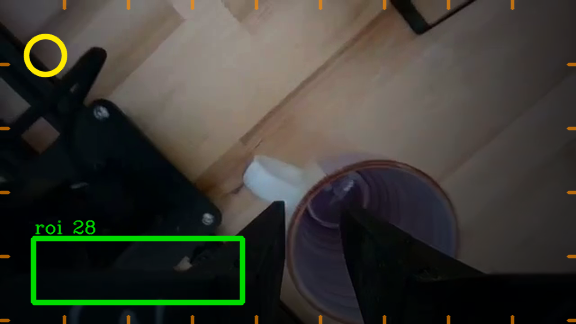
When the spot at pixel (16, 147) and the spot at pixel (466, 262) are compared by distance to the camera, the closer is the spot at pixel (16, 147).
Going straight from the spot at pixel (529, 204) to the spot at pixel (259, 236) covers 11.4 in.
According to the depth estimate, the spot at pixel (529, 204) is 10.2 in from the camera.
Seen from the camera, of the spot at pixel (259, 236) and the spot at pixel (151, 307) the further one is the spot at pixel (259, 236).
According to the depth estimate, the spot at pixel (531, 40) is 9.0 in from the camera.
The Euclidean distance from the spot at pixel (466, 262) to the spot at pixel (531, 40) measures 7.7 in.
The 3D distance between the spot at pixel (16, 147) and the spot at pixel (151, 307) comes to 10.6 in.
